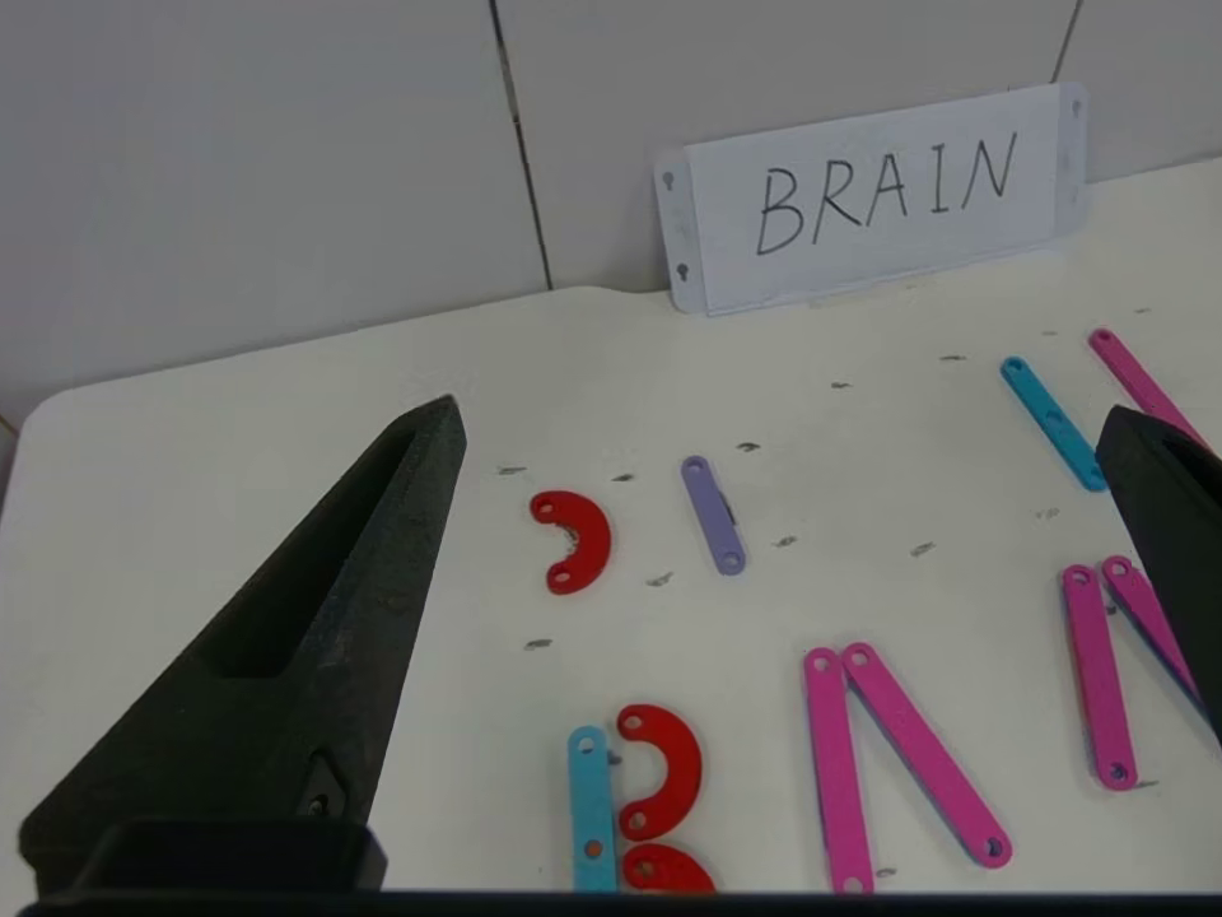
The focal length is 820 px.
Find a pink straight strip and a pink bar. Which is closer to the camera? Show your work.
Pink straight strip: pixel (931, 762), depth ≈ 42.6 cm
Pink bar: pixel (1083, 600), depth ≈ 48.0 cm
Comparison: 42.6 < 48.0
Answer: pink straight strip
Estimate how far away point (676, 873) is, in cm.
39.9
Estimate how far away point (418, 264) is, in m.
0.60
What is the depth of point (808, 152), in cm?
59.6
